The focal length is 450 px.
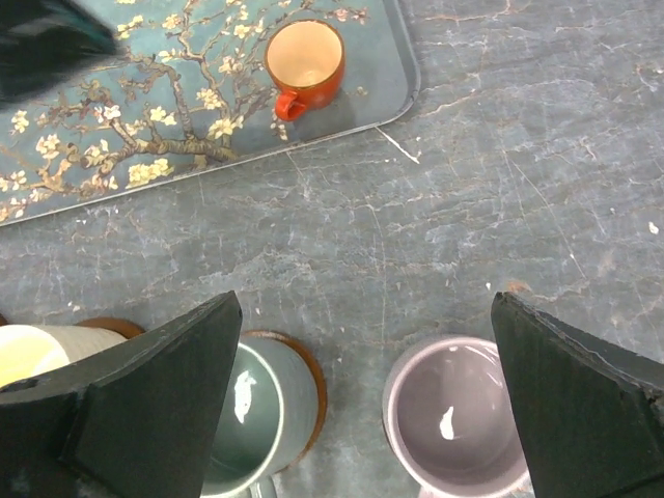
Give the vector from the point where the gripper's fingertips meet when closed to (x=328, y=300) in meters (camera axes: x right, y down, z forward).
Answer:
(-0.013, 0.025, 0.223)

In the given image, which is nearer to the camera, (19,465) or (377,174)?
(19,465)

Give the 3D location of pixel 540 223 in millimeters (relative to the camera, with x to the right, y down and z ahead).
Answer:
(173, -21, 359)

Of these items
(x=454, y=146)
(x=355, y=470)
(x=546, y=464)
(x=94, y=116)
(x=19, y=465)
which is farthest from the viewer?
(x=94, y=116)

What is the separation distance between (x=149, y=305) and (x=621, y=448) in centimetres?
38.4

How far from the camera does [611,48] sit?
1.267 ft

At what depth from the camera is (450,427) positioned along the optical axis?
32.7cm

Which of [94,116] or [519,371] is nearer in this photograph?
[519,371]

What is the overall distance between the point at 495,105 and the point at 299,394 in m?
0.295

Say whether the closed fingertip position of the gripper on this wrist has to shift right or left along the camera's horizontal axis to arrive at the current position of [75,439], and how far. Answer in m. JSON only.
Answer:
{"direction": "left", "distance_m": 0.049}

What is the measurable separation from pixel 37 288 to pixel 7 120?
0.174 metres

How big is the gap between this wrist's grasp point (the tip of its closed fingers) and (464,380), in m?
0.216

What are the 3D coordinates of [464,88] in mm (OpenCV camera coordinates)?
(121, -146, 398)

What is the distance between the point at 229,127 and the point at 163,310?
173mm

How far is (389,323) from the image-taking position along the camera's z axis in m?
0.359

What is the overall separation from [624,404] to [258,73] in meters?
0.421

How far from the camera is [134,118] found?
0.436 m

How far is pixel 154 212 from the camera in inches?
16.39

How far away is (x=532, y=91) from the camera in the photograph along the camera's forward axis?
1.272ft

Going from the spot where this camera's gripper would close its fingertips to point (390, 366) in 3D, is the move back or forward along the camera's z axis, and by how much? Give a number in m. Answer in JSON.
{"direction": "forward", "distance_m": 0.202}

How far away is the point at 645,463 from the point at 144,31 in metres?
0.521

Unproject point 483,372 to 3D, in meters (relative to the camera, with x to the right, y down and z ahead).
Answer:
(0.113, 0.092, 0.325)

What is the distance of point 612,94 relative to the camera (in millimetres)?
375

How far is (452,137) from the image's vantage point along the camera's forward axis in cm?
38.9

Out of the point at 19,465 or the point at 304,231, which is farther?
the point at 304,231

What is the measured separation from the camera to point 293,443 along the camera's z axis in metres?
0.287

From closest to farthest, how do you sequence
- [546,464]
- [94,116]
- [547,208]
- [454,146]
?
[546,464] < [547,208] < [454,146] < [94,116]
